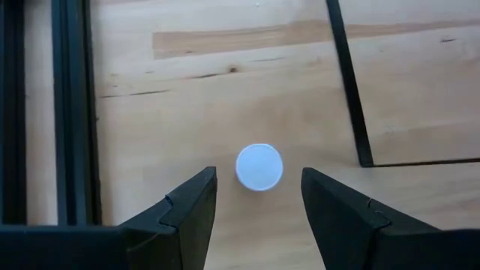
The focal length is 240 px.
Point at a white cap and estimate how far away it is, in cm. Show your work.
Location: (259, 166)
Edges: (235, 167), (282, 167)
Size in pixels = 282 − 235 = 47 px
Actual size ≈ 2.6 cm
Distance = focal length × actual size ÷ size in pixels = 240 × 2.6 ÷ 47 = 13.3 cm
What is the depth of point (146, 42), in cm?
20.6
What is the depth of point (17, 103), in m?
0.191
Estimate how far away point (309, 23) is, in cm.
21.6
